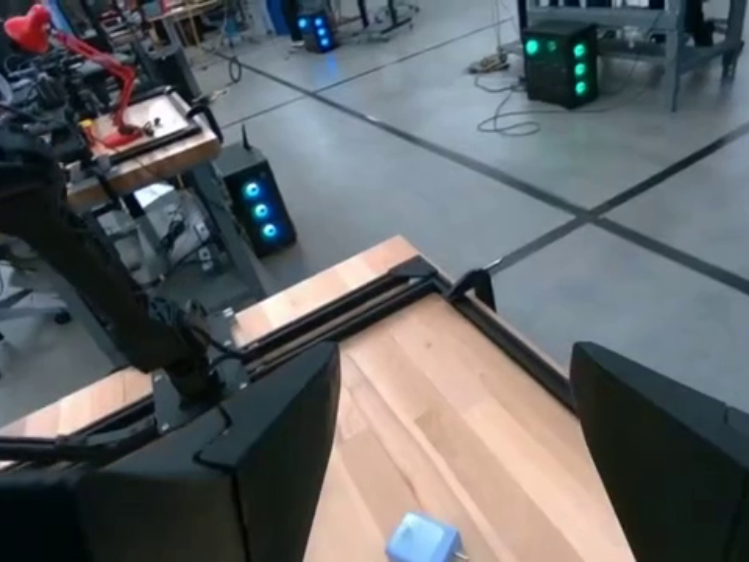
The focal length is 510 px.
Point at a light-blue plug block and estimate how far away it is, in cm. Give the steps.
Location: (425, 540)
Endpoints: (392, 537), (459, 537)
Apparent size = 459 - 392 = 67 px
Actual size ~ 6.3 cm
Depth = focal length * actual size / apparent size = 510 * 6.3 / 67 = 48.0 cm
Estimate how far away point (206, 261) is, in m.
2.222
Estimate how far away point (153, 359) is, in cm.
60.4
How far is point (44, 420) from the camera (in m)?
0.739
